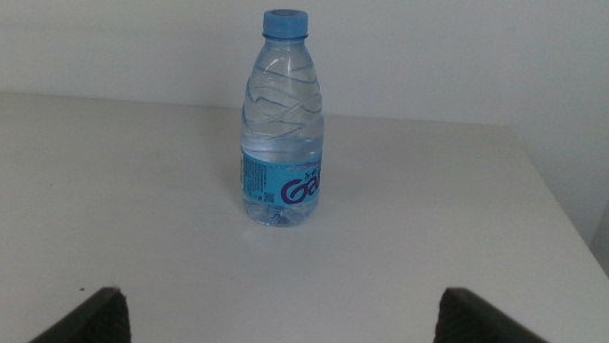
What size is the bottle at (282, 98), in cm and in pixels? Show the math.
True span ~ 16.6 cm
Opposite edges: (282, 9), (282, 225)
Span in the image = 225 - 9 = 216 px
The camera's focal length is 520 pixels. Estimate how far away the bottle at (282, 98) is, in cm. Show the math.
Distance from the camera = focal length * true span / span in the image = 520 * 16.6 / 216 = 40.0 cm
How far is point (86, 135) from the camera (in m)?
0.570
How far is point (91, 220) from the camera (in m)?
0.430
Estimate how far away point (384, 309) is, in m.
0.348
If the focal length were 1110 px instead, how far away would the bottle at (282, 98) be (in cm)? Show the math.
Distance from the camera = focal length * true span / span in the image = 1110 * 16.6 / 216 = 85.3 cm
